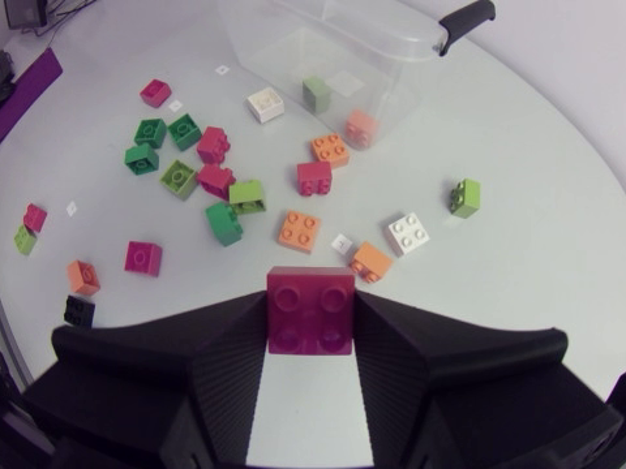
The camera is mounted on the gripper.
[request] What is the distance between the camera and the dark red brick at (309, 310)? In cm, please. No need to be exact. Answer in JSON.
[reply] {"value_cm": 10}
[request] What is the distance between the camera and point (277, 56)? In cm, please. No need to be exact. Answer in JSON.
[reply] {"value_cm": 27}
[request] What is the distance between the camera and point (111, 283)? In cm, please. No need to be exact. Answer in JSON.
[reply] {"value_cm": 27}
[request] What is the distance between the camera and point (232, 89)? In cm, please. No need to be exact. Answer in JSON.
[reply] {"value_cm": 35}
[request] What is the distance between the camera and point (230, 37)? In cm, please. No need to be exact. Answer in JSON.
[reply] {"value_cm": 31}
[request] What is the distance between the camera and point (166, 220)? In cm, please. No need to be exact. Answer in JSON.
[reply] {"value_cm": 29}
